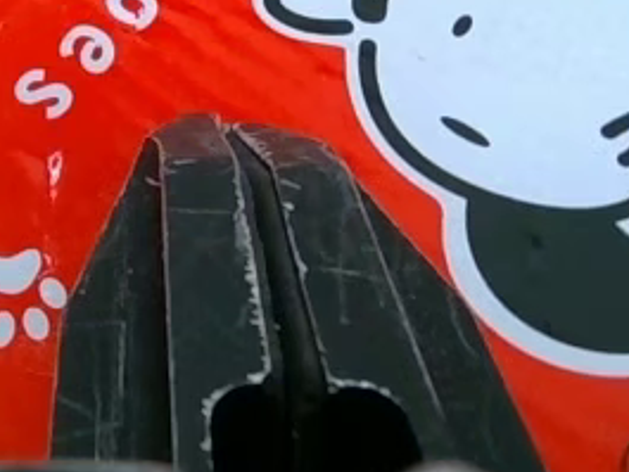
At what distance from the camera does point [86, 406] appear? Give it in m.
0.062 m from the camera.
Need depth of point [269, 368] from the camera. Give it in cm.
6.3 cm from the camera.
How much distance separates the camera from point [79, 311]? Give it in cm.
About 7.0 cm.
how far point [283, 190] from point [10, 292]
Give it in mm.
Straight line: 37 mm.
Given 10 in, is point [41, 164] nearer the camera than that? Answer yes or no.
yes
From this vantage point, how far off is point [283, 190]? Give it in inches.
3.2 in.
